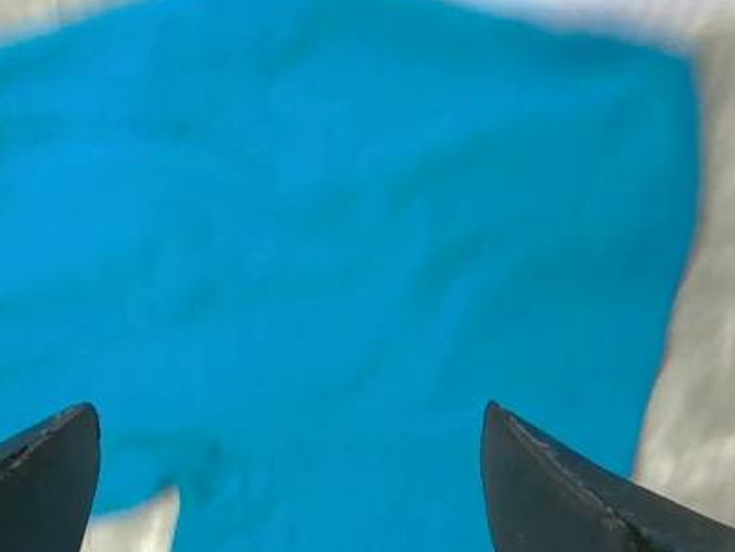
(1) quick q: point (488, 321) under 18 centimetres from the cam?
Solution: No
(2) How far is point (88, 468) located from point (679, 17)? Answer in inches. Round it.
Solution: About 13 inches
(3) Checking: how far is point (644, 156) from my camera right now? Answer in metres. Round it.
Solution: About 0.34 metres
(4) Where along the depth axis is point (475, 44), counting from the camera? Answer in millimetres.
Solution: About 366 millimetres
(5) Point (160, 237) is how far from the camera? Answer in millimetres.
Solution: About 404 millimetres
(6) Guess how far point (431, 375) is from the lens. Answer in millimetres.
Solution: About 350 millimetres
